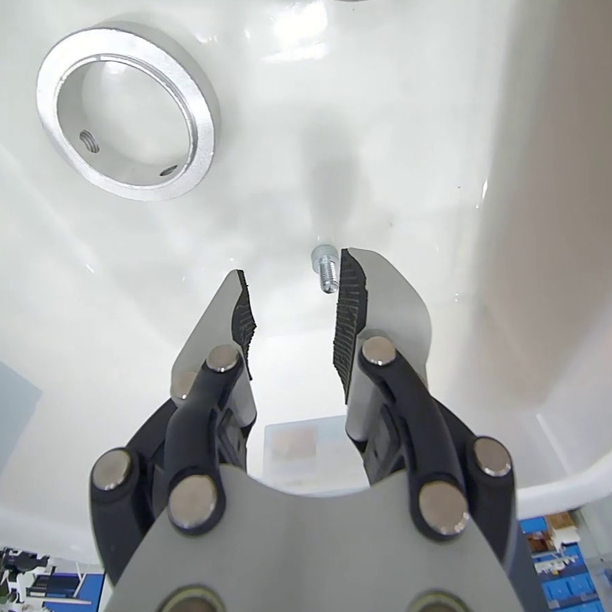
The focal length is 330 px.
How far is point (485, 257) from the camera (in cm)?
15.4
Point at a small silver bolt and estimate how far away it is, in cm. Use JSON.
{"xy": [325, 256], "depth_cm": 14.9}
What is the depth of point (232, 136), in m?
0.114
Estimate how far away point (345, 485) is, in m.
0.135
